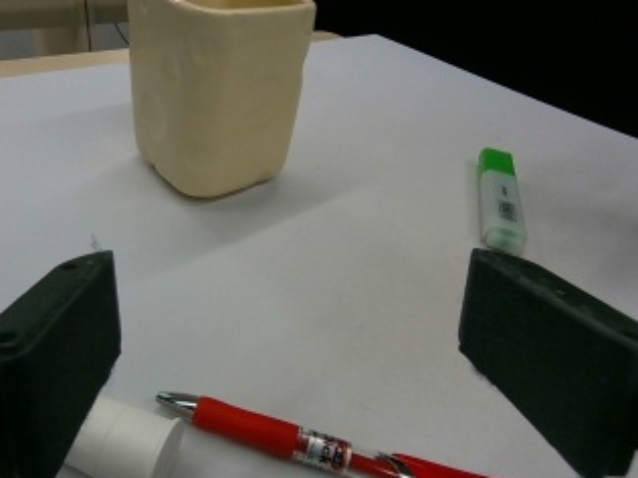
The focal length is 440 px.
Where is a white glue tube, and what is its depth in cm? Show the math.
Pixel: (501, 216)
Edges: (481, 201), (519, 199)
Size in the image = sqrt((519 - 481)^2 + (201 - 199)^2) = 38 px
Real size: about 2.6 cm
Depth = focal length * real size / size in the image = 440 * 2.6 / 38 = 30.1 cm
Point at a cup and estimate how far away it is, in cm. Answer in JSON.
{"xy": [217, 49], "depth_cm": 21.5}
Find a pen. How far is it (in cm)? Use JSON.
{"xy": [299, 444], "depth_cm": 15.7}
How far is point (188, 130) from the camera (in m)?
0.244
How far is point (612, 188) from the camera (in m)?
0.365
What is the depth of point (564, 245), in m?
0.292
